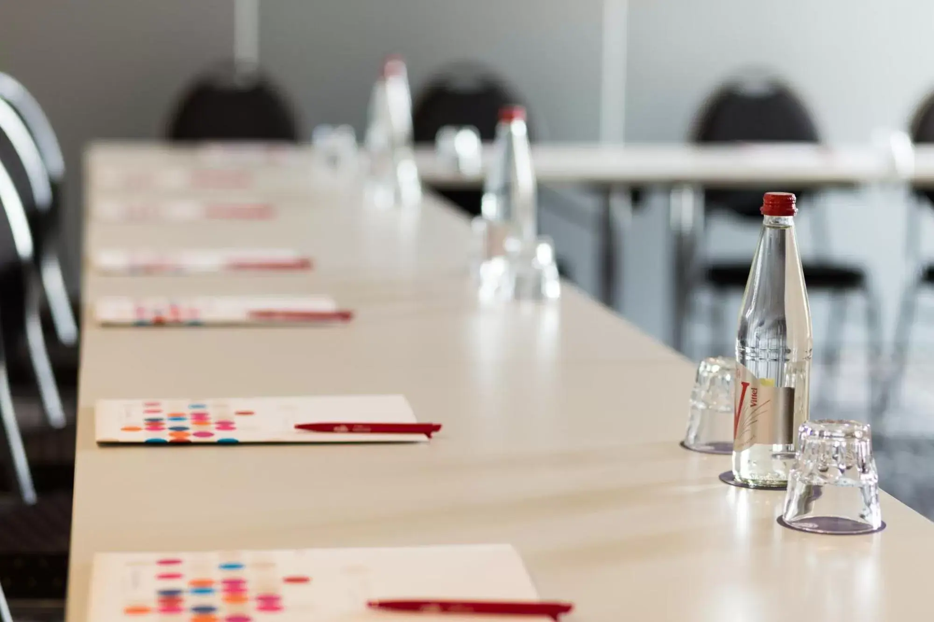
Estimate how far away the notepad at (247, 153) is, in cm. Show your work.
Opposite edges: (196, 154), (312, 155)
True span ≈ 38.6 cm
Span in pixels = sqrt((312 - 196)^2 + (155 - 154)^2) = 116 px
Focal length ≈ 2150 px
Distance = focal length * true span / span in pixels = 2150 * 38.6 / 116 = 715.4 cm
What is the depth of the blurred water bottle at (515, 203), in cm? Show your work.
Opposite edges: (508, 106), (519, 300)
True span ≈ 31.1 cm
Span in pixels = sqrt((519 - 508)^2 + (300 - 106)^2) = 194 px
Distance = focal length * true span / span in pixels = 2150 * 31.1 / 194 = 344.7 cm
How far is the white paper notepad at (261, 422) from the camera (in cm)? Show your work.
Opposite edges: (93, 422), (416, 418)
True span ≈ 31.6 cm
Span in pixels = sqrt((416 - 93)^2 + (422 - 418)^2) = 323 px
Distance = focal length * true span / span in pixels = 2150 * 31.6 / 323 = 210.3 cm
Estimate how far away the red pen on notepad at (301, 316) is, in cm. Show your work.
Opposite edges: (248, 315), (353, 315)
True span ≈ 14.3 cm
Span in pixels = 353 - 248 = 105 px
Distance = focal length * true span / span in pixels = 2150 * 14.3 / 105 = 292.8 cm
